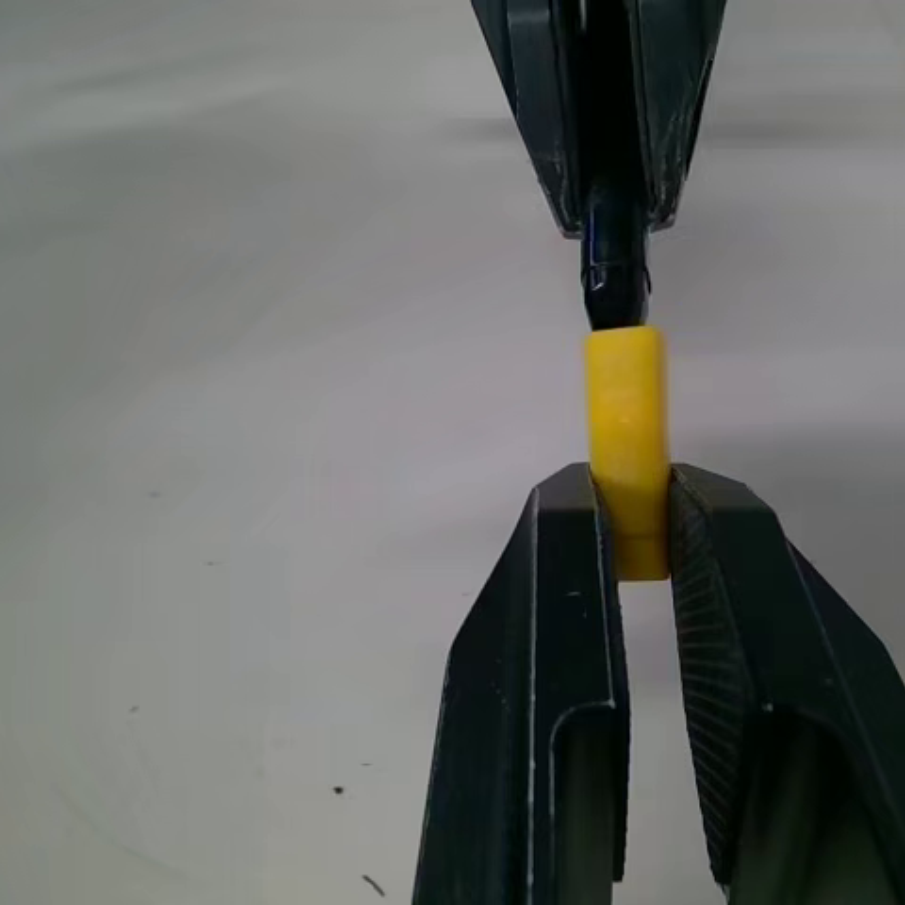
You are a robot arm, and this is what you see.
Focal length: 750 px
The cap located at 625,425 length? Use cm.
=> Estimated 3.2 centimeters.
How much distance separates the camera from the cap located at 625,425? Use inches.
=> Maybe 3.7 inches.
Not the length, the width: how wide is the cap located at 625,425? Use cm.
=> That'd be about 1.0 centimeters.
